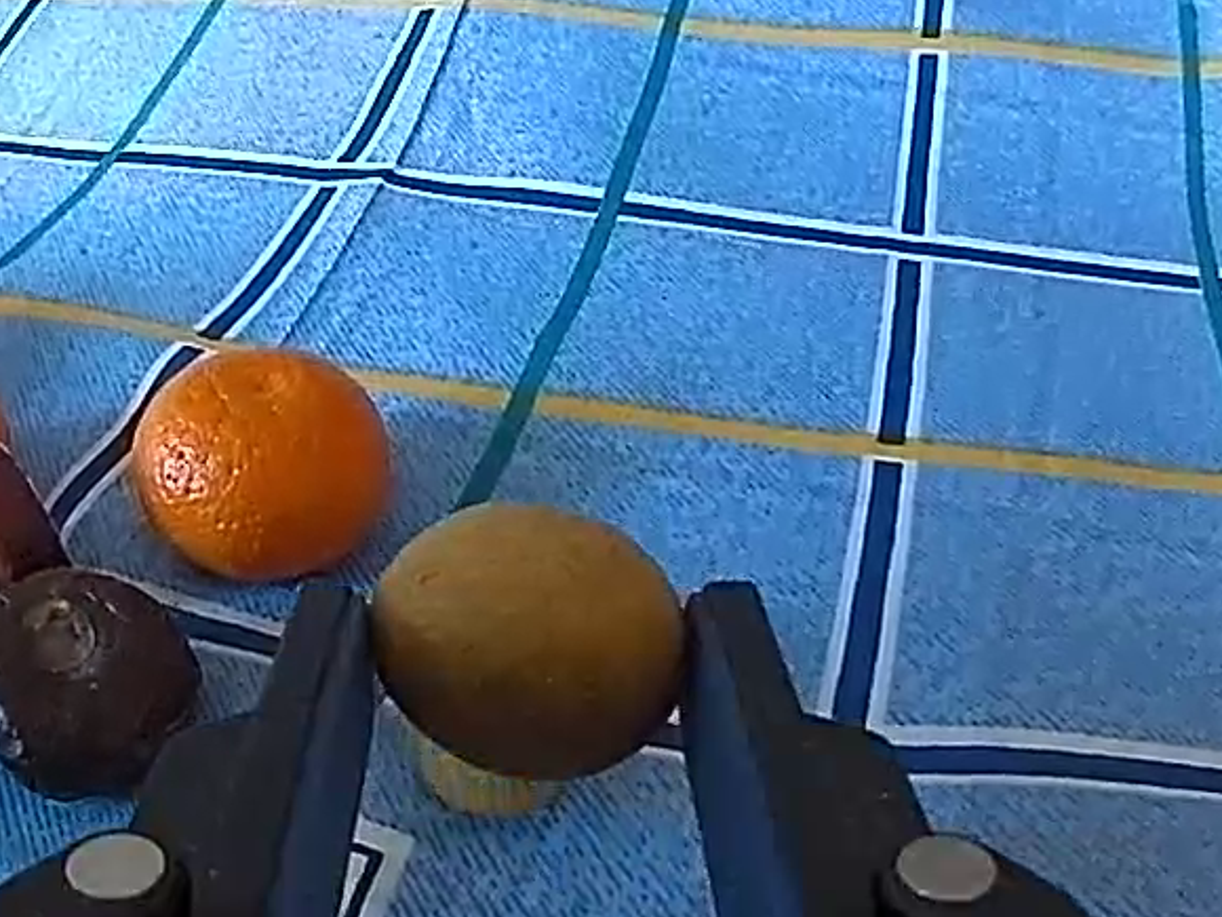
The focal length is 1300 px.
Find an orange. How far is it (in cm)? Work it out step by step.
Position in the image: (260, 464)
Endpoints: (129, 463), (388, 463)
Apparent span = 388 - 129 = 259 px
Real span ~ 4.7 cm
Depth = focal length * real span / apparent span = 1300 * 4.7 / 259 = 23.6 cm
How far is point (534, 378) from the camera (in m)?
0.28
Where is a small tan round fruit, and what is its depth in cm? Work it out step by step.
Position in the image: (527, 635)
Endpoints: (527, 504), (527, 778)
Apparent span = 778 - 504 = 274 px
Real span ~ 2.5 cm
Depth = focal length * real span / apparent span = 1300 * 2.5 / 274 = 11.9 cm
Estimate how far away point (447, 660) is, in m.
0.11
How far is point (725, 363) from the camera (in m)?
0.28
